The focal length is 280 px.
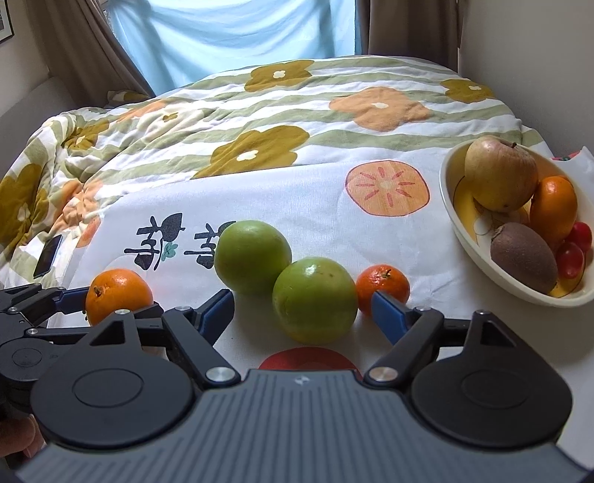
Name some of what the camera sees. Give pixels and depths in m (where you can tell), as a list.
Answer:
- small mandarin (384, 286)
- cream bowl (450, 208): 0.185 m

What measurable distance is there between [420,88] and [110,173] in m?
1.069

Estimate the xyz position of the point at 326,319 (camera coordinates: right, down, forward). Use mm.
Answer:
(15, 50, 150)

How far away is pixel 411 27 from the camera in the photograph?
100.8 centimetres

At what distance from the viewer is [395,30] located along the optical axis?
1.027 m

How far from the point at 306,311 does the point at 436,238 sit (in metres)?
0.132

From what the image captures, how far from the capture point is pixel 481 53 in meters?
0.855

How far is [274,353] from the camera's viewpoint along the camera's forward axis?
0.171 meters

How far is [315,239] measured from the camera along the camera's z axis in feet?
0.750

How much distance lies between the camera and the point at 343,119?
2.244ft

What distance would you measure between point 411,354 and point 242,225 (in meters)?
0.141

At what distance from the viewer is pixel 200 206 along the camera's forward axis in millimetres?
275

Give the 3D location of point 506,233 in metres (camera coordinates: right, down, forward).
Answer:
(0.150, 0.003, 0.161)

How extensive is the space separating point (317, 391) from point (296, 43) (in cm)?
154.8

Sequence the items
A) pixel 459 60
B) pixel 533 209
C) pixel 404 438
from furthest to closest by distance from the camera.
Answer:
pixel 459 60, pixel 533 209, pixel 404 438

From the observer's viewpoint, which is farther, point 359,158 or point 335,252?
point 359,158

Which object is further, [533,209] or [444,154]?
[444,154]

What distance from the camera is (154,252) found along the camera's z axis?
24.2 centimetres
